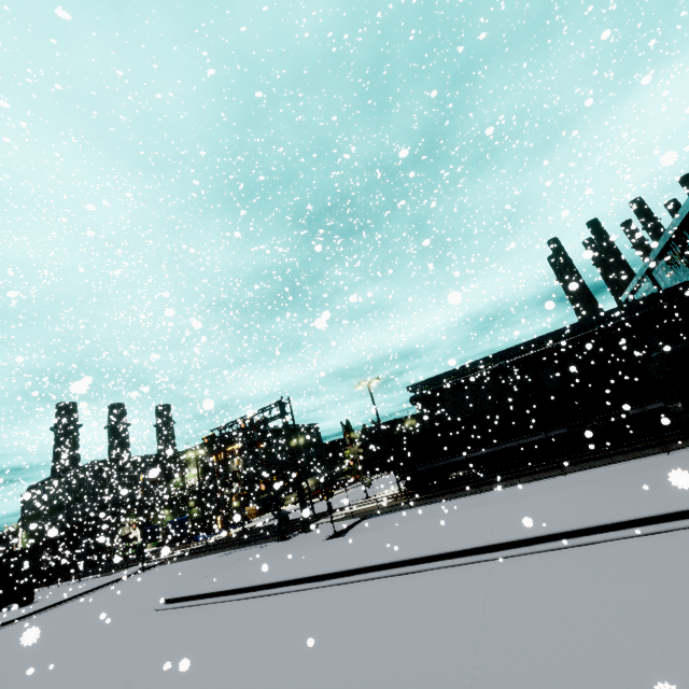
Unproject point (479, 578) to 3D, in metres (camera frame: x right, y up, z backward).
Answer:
(3.20, -5.54, -8.16)

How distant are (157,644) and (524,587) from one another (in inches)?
412

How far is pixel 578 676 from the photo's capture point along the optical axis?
438 cm

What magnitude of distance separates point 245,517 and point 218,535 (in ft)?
37.6

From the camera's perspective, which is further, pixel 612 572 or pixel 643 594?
pixel 612 572

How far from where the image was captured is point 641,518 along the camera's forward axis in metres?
8.24

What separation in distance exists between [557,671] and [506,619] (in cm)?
167

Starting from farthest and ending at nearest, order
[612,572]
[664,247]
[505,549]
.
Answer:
[664,247], [505,549], [612,572]

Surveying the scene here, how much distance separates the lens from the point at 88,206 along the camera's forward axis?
7738 mm

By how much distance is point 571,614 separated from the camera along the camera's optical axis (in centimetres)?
572

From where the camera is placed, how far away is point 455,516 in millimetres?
14156

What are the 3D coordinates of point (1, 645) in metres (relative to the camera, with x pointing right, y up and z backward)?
(-16.27, -14.28, -16.34)

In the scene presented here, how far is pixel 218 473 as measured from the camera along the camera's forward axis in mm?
39938

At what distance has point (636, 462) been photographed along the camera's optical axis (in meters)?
15.1

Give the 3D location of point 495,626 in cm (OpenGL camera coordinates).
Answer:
(265, -493, -603)

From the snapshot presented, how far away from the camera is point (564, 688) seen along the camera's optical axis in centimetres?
425

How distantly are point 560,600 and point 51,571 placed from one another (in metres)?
64.1

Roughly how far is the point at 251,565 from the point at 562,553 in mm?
13792

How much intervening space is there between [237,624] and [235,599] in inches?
112

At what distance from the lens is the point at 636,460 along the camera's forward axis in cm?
1557

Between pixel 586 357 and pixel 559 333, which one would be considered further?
pixel 559 333

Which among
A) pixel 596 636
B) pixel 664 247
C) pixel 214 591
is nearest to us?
pixel 596 636

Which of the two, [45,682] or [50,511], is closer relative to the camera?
[45,682]
